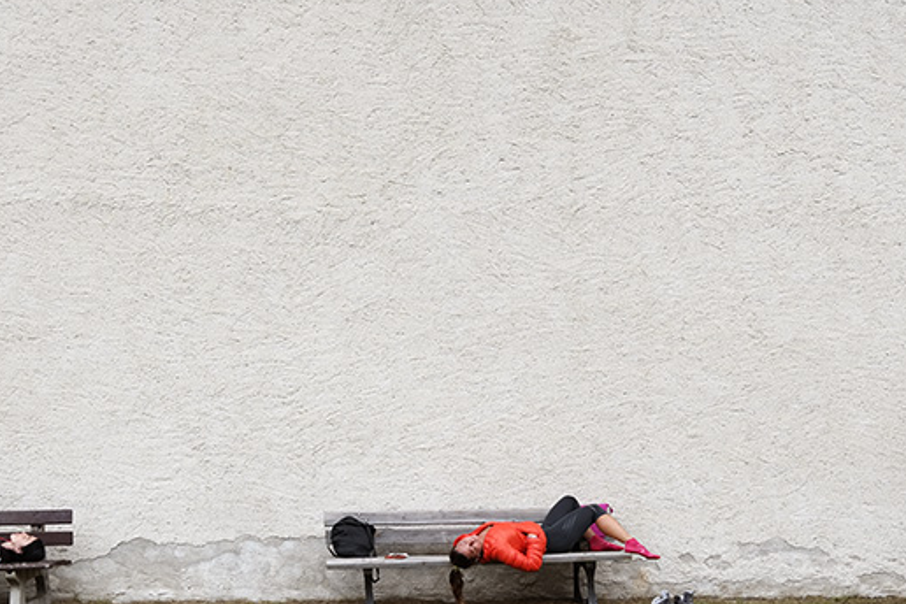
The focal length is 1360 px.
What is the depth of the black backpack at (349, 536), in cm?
761.3
